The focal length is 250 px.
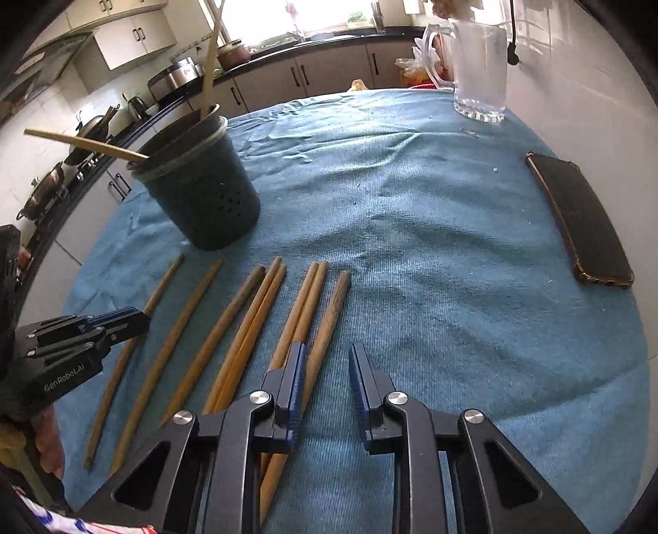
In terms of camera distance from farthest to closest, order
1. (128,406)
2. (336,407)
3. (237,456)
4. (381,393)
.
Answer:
(128,406) > (336,407) > (381,393) > (237,456)

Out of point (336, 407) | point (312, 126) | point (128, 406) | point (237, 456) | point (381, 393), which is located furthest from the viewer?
point (312, 126)

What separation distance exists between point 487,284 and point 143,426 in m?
0.251

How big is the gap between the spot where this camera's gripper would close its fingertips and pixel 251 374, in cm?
4.6

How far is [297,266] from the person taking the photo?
169mm

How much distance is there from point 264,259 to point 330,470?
144 mm

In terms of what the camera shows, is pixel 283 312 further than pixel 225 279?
No

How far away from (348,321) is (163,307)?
15.3cm

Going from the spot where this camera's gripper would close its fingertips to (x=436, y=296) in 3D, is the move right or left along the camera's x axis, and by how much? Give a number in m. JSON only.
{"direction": "right", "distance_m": 0.063}

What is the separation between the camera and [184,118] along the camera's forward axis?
153 millimetres

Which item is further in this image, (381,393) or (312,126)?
(312,126)

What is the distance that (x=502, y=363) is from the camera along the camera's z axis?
104 mm

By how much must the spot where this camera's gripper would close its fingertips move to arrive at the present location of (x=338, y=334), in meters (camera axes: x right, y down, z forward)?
(0.006, -0.009, 0.008)

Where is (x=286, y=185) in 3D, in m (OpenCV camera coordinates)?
(-0.036, -0.093, 0.224)

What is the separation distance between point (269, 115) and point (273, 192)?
0.866ft

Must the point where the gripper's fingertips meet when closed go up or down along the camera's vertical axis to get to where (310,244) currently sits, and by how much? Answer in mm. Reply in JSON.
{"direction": "up", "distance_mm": 65}

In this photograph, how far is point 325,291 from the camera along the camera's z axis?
15.3 cm

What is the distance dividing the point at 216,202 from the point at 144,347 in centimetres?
13.0

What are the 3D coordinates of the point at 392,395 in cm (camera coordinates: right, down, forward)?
(2.3, 3.8, 7.7)

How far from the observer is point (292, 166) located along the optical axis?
9.46 inches

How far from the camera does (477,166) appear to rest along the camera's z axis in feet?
0.611

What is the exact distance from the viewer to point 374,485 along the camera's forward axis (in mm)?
89

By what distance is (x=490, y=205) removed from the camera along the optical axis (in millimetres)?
159

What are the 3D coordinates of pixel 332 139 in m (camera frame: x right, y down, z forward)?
(0.009, -0.167, 0.257)

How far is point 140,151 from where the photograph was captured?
5.48 inches

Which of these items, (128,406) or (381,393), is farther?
(128,406)

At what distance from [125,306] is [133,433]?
12.8 centimetres
